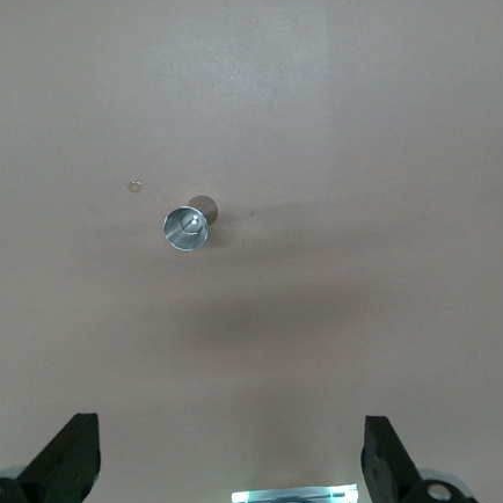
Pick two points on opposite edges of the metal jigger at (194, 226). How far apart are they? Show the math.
Physical size ≈ 4.5 cm
Edges: (181, 206), (204, 241)
Apparent size = √((204 - 181)² + (241 - 206)²) = 42 px
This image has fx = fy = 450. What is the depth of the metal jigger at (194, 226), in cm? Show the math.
Distance from the camera = focal length × physical size / apparent size = 450 × 4.5 / 42 = 48.2 cm
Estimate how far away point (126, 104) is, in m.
0.555
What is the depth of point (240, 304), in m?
0.621
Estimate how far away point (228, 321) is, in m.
0.628
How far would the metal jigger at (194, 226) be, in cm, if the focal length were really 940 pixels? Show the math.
Distance from the camera = focal length × physical size / apparent size = 940 × 4.5 / 42 = 100.7 cm
